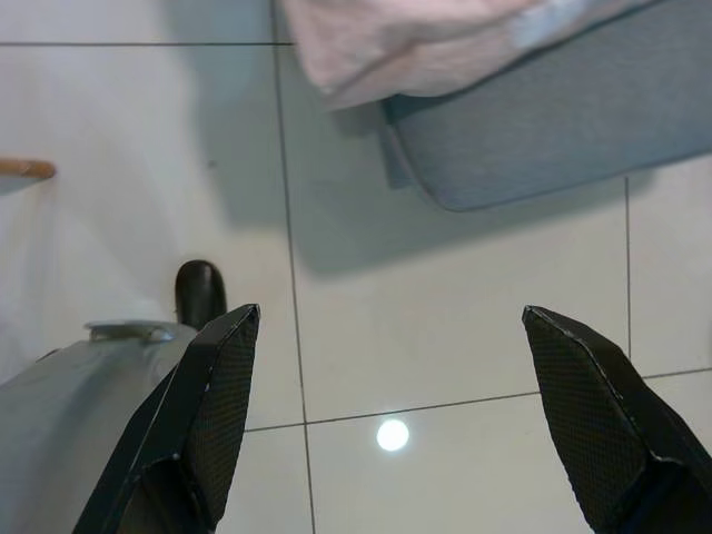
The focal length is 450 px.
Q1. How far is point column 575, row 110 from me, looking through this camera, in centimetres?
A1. 29.6

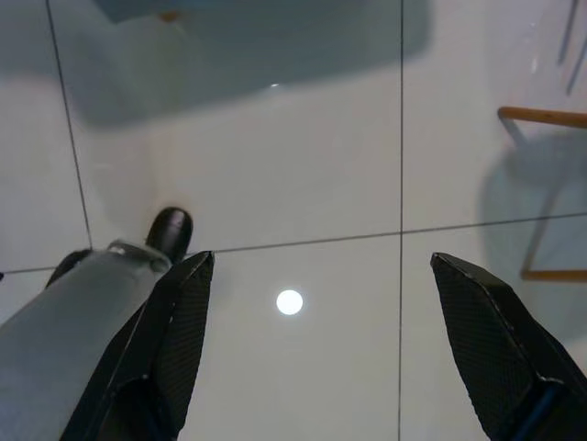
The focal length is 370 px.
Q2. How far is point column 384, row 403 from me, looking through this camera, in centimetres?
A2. 81.5

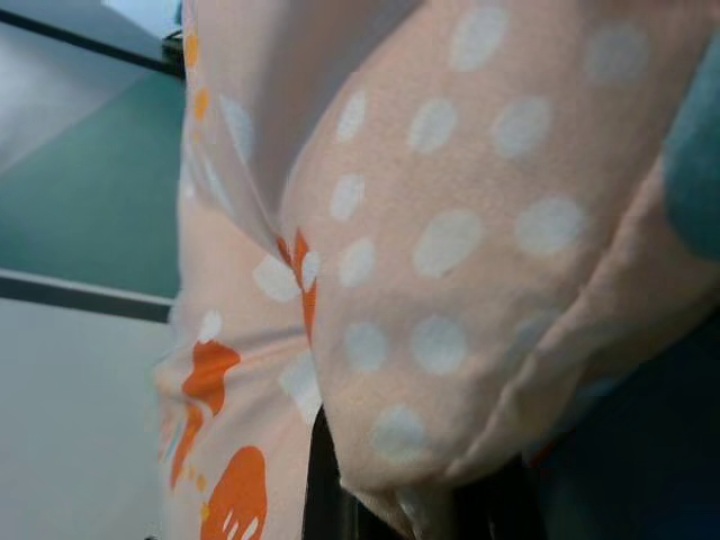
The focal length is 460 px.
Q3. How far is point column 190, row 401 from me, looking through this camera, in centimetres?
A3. 15.3

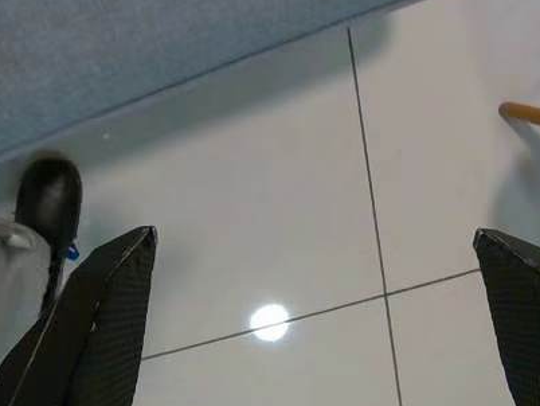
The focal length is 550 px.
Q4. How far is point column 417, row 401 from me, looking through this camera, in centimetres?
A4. 81.5

